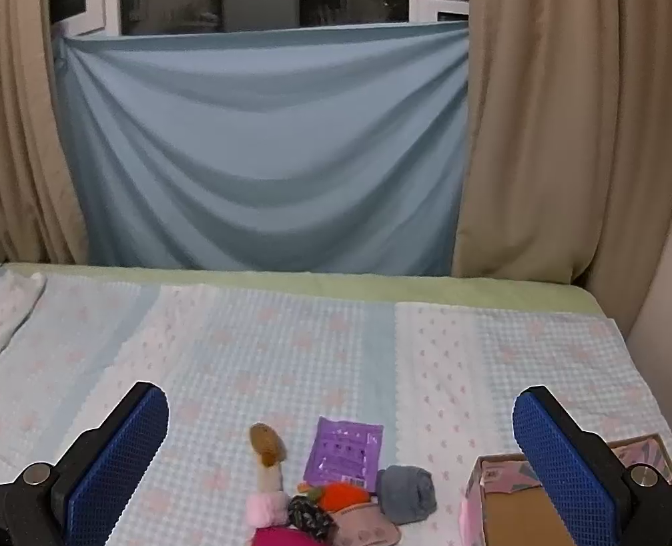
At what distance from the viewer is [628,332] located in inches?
37.74

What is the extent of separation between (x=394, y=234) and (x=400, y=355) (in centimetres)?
51.7

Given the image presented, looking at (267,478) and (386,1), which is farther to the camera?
(386,1)

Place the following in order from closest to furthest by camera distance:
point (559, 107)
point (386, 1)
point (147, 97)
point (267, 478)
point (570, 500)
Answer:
1. point (570, 500)
2. point (267, 478)
3. point (559, 107)
4. point (386, 1)
5. point (147, 97)

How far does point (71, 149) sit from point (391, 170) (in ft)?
3.306

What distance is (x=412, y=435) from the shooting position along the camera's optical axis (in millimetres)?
635

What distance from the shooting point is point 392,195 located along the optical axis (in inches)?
45.72

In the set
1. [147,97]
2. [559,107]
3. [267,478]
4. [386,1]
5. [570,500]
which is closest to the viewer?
[570,500]

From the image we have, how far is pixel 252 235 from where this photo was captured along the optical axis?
1.245 metres

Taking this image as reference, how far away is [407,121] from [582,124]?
470mm

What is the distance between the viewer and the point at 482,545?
39.7 cm

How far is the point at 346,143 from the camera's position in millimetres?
1084

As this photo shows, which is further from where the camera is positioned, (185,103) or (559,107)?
(185,103)

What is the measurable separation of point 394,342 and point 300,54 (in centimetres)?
74.9

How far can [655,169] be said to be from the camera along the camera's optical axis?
29.83 inches

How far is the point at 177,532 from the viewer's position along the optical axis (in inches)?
18.87

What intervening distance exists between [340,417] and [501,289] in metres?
0.552

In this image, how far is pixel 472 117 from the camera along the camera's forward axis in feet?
2.848

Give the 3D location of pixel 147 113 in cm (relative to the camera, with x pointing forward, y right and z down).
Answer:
(104.1, -54.6, -46.4)

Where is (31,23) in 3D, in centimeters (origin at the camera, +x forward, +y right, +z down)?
(73.1, -83.4, -68.2)

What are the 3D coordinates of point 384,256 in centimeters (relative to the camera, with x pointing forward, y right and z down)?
(126.3, 14.8, -5.1)

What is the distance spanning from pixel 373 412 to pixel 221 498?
0.296m

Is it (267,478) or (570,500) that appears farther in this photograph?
(267,478)
